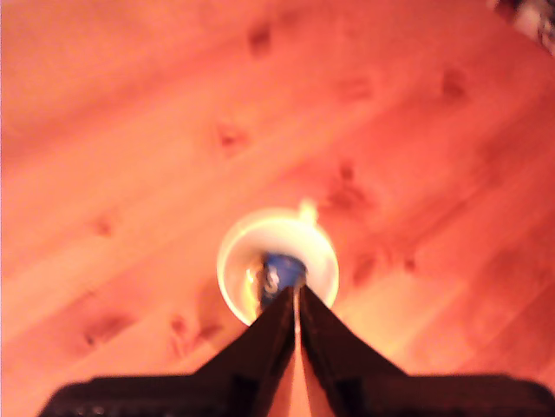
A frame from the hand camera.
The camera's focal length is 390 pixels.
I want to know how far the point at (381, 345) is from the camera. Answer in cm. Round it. 33 centimetres
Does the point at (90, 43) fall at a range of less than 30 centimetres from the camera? no
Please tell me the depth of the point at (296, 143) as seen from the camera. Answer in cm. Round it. 41 centimetres
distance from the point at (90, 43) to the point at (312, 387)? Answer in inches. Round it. 18 inches
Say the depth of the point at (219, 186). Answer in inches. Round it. 15 inches
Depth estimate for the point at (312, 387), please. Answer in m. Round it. 0.10 metres
